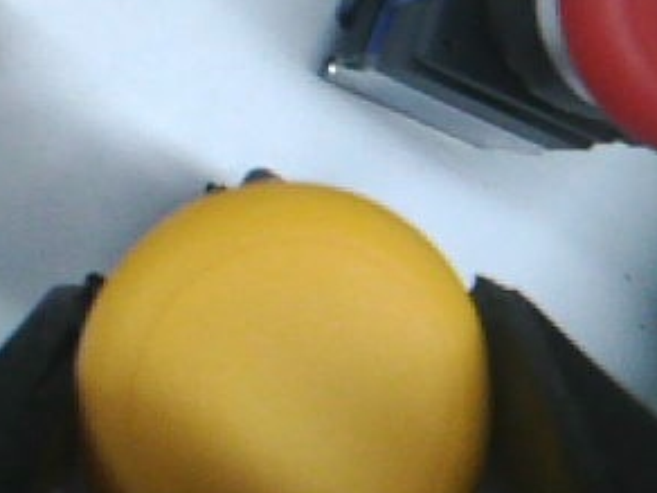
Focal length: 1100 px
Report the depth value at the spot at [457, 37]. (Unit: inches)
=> 5.7 in
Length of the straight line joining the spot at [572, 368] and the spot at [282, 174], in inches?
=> 3.4 in
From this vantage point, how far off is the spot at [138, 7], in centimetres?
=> 16.9 cm
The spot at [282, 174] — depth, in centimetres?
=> 18.0 cm
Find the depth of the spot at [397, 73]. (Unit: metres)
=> 0.154 m
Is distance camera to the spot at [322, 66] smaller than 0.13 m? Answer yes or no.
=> no
